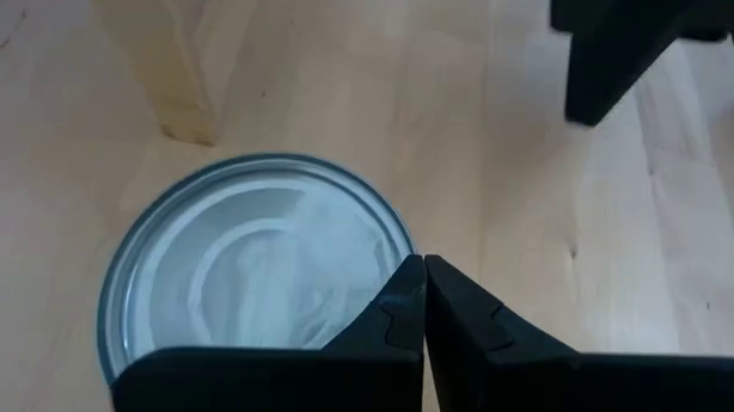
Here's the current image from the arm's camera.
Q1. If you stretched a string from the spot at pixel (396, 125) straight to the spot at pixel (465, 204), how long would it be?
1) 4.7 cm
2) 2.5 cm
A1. 1

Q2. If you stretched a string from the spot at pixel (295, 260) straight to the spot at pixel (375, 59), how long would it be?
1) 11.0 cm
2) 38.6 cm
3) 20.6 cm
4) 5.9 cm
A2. 1

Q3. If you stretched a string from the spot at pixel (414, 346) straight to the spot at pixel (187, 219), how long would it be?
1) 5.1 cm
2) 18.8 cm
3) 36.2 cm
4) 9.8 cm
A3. 4

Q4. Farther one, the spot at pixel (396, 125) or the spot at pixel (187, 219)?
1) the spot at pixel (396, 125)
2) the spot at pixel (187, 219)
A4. 1

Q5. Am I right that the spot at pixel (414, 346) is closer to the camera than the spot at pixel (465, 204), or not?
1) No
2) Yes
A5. 2

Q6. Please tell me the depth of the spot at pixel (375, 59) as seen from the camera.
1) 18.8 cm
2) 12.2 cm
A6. 1

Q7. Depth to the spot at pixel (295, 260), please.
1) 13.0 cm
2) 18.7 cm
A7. 1

